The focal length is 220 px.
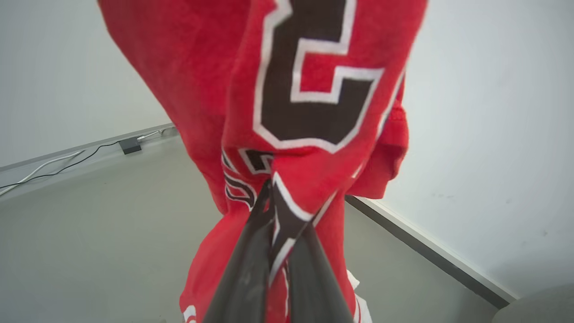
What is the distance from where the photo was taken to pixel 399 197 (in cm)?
60.8

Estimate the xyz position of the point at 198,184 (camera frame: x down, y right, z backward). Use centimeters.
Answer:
(1.5, -31.6, -75.9)

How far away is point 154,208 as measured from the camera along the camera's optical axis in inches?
25.78

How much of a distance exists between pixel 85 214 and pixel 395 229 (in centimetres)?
90.4

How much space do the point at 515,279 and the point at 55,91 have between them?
1243 mm

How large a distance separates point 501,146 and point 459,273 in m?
0.342

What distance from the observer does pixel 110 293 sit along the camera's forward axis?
46.7 cm

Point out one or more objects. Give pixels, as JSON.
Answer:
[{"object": "cloth", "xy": [314, 89]}]

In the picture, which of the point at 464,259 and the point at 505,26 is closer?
the point at 505,26

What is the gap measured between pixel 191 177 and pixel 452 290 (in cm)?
87.2

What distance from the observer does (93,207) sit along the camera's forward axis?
2.026 feet

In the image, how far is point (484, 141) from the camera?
0.431 metres

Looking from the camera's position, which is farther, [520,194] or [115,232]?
[115,232]

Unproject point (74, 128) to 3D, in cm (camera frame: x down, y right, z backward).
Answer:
(-15.2, -63.6, -61.6)

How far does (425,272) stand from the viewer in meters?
0.599

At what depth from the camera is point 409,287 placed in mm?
564

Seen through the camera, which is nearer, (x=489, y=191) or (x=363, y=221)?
(x=489, y=191)

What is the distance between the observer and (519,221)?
43.1 centimetres
